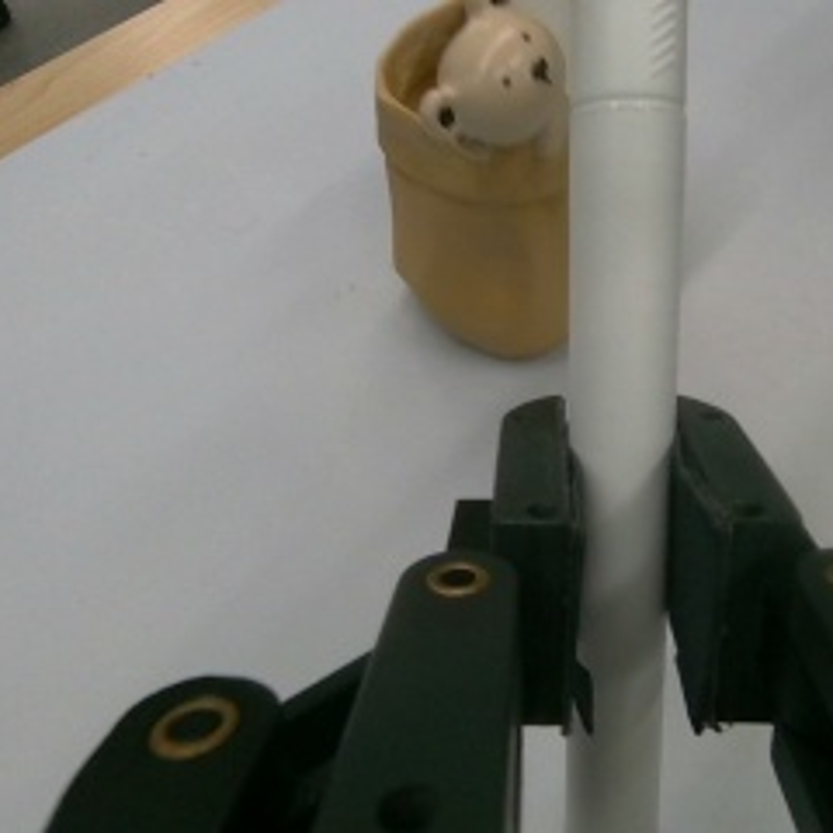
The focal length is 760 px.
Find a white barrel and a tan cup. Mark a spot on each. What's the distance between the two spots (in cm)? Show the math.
White barrel: at (623, 348), depth ≈ 8.8 cm
Tan cup: at (480, 196), depth ≈ 18.5 cm
Difference in the image plane ≈ 5.2 cm
Depth difference = 18.5 − 8.8 = 9.7 cm
Distance = √(difference in the image plane² + depth difference²) = √(5.2² + 9.7²) = 11.0 cm
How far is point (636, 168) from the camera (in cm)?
8.4
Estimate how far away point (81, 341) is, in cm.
25.3
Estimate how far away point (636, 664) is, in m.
0.10
